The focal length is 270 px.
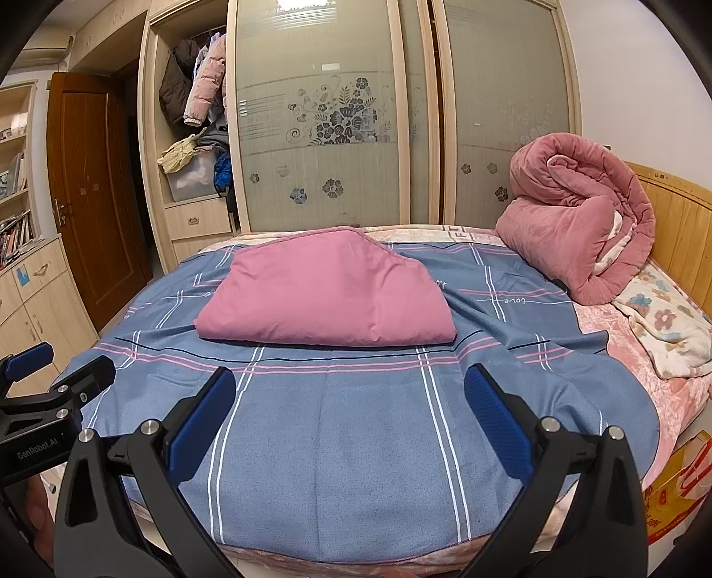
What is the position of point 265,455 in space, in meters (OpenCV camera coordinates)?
(-0.115, 0.221, 0.304)

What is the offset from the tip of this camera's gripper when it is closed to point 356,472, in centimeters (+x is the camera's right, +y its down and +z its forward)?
(0.5, 19.1, 15.7)

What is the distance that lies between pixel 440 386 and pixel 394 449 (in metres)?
0.14

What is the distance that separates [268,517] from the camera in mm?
229

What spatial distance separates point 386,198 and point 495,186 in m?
0.55

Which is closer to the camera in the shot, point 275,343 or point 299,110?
point 275,343

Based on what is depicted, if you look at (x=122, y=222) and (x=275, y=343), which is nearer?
(x=275, y=343)

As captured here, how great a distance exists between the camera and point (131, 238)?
1.78m

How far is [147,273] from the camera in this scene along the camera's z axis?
80.28 inches

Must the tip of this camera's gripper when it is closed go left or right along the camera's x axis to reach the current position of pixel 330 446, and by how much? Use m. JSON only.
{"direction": "left", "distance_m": 0.030}

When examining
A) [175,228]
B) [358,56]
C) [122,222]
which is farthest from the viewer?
[122,222]

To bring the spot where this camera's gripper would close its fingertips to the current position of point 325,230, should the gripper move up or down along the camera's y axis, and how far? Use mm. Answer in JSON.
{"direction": "up", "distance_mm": 192}

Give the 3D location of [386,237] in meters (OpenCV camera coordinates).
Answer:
(0.137, -0.208, 1.062)

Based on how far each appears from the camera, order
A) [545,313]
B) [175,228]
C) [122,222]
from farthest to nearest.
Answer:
[122,222]
[175,228]
[545,313]

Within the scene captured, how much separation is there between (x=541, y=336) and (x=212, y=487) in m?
0.65

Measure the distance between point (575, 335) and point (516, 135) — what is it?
104.3 cm

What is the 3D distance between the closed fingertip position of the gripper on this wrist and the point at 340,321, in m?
0.37

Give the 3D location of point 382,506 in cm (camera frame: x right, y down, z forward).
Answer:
(3.5, 24.9, 24.2)

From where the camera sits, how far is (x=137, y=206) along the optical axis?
1.85m

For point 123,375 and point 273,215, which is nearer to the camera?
point 123,375

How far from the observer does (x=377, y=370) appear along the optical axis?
17.82 inches

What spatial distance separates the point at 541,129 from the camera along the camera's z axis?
95.7 cm

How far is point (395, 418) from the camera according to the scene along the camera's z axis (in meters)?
0.36

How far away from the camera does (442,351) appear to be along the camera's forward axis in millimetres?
479

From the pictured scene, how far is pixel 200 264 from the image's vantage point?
0.86 m

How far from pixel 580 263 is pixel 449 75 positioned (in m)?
0.96

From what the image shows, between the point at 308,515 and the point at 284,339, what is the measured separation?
12.54 inches
